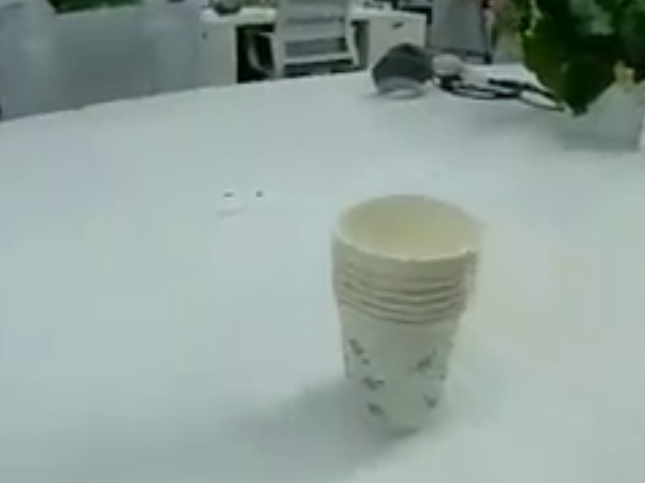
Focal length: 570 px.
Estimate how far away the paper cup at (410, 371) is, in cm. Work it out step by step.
Physical size ≈ 5.3 cm
Opposite edges: (347, 364), (446, 376)
Size in pixels = √((446 - 347)² + (376 - 364)²) = 100 px
Distance from the camera = focal length · physical size / size in pixels = 570 · 5.3 / 100 = 30.2 cm
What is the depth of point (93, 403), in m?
0.306
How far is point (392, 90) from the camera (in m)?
1.076
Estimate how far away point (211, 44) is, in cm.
262.3
